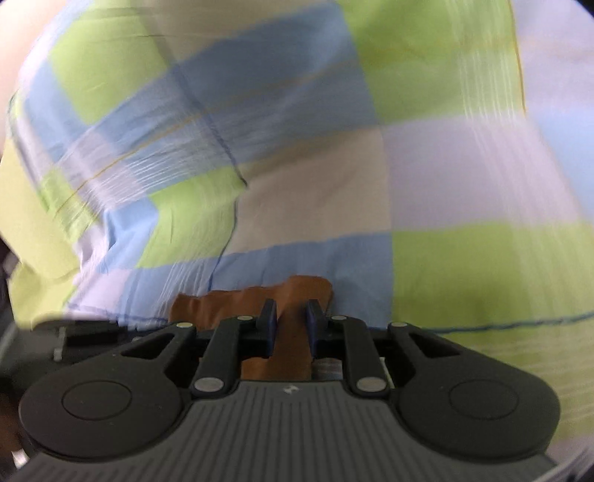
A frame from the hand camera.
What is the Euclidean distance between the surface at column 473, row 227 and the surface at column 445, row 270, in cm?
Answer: 4.5
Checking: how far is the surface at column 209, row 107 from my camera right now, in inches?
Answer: 10.9
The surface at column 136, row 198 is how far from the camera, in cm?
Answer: 40.8
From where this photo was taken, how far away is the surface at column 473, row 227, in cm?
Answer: 18.0
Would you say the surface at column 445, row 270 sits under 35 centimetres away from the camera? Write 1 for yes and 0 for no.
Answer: 1
